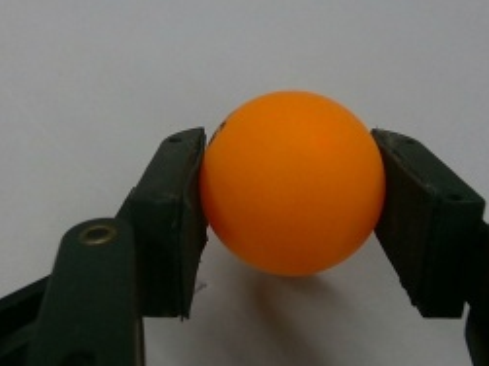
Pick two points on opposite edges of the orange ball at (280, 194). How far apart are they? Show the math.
Real span ≈ 3.4 cm
Opposite edges: (228, 247), (356, 119)
Apparent span = √((356 - 228)² + (247 - 119)²) = 181 px
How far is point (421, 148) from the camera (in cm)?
8.7
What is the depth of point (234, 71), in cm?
16.6
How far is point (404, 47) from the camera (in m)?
0.180
